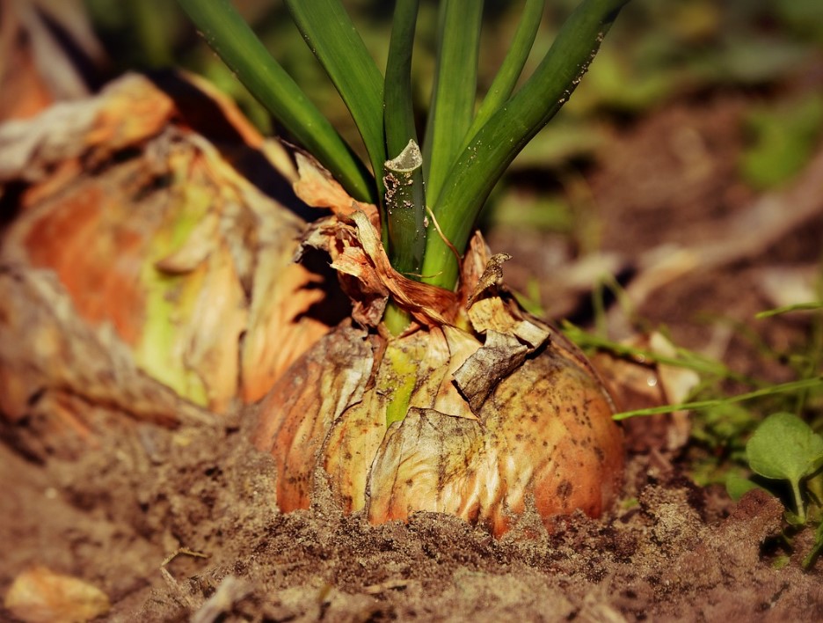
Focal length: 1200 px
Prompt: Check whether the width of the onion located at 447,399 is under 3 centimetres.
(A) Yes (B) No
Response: B

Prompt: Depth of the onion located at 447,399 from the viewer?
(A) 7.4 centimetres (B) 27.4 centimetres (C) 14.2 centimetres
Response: B

